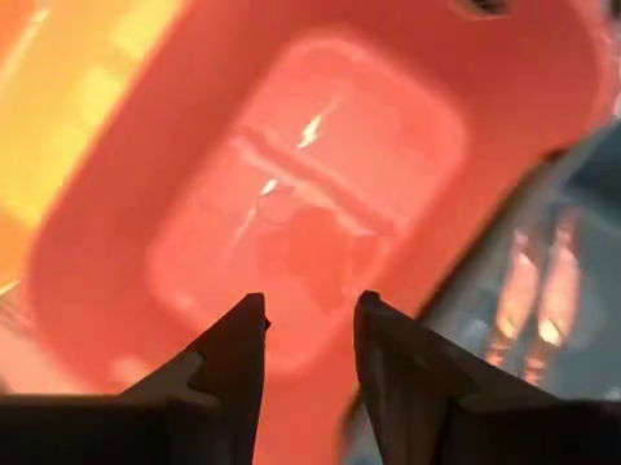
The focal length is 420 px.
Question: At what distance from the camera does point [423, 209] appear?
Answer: 30.1cm

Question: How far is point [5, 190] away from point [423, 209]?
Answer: 30.8cm

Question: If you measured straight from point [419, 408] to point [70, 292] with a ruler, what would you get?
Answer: 20.9cm

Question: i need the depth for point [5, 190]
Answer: 29.1cm

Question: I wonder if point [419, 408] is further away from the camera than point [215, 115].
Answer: No

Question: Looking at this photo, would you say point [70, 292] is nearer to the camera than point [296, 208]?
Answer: Yes

